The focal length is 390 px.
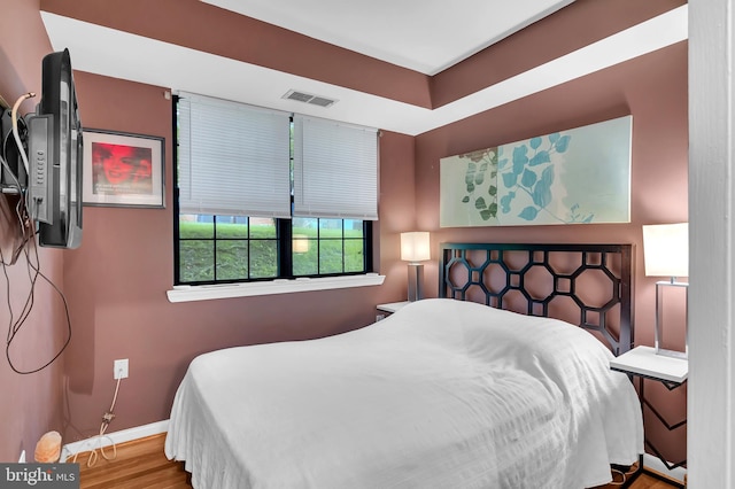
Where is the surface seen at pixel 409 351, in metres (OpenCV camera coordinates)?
(0.26, 0.67, 2.43)

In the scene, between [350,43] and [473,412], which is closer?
[473,412]

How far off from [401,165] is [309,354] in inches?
84.7

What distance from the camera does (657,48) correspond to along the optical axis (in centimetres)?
216

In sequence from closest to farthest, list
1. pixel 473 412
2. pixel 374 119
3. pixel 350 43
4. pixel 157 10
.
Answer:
pixel 473 412
pixel 157 10
pixel 350 43
pixel 374 119

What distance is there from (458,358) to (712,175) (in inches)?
80.2

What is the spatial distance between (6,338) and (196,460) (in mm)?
885

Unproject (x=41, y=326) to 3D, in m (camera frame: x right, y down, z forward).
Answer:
(-1.56, 0.39, 1.86)

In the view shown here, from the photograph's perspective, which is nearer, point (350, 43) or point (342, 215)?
point (350, 43)

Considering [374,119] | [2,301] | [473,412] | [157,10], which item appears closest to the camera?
[2,301]

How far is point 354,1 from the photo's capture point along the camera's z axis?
219cm

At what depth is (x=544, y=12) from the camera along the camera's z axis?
2297 mm

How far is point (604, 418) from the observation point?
6.60 ft

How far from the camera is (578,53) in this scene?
2.22 m

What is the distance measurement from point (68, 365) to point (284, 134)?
2129 mm

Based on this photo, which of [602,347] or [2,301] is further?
[602,347]

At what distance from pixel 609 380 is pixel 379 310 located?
75.5 inches

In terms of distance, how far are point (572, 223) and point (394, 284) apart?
1718mm

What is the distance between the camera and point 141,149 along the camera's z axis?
256 cm

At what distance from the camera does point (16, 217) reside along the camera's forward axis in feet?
4.70

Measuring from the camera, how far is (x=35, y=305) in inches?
68.2

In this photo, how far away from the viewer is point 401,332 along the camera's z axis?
2.73m

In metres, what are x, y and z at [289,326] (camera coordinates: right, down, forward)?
(-0.63, 0.66, 3.14)
